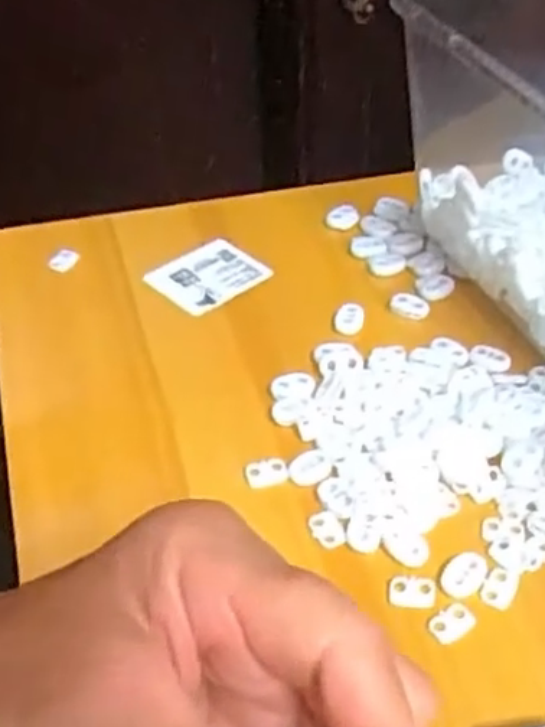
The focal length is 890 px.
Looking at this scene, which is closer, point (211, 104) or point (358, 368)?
point (358, 368)

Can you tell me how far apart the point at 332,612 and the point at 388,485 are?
20.4 centimetres

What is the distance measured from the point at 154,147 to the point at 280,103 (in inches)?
5.18

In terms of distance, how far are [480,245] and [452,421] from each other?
4.56 inches

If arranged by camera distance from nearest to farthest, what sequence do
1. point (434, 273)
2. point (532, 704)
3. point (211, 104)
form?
point (532, 704) → point (434, 273) → point (211, 104)

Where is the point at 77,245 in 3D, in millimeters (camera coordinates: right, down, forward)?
(-112, -67, 541)

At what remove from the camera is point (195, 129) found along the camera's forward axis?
91.8cm

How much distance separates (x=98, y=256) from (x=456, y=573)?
290 mm

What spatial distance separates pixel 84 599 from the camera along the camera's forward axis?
0.20 meters

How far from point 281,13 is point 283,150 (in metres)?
0.18

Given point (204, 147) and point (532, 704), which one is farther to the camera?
point (204, 147)

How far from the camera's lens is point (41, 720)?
7.54 inches

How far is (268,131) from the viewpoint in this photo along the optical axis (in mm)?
934

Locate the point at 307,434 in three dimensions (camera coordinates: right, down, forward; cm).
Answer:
(1.8, 3.5, 42.5)

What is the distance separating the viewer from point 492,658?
1.099 feet

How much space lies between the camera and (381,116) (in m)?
0.89

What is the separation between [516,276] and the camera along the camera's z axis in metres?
0.46

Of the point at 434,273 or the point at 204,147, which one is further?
the point at 204,147

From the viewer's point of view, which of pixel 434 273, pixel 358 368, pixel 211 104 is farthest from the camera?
pixel 211 104

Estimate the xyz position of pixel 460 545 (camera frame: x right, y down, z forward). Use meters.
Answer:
(0.081, 0.079, 0.373)

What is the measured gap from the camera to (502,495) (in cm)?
39.2

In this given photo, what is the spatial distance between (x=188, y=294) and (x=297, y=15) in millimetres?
381

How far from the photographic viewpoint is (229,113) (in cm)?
90.5
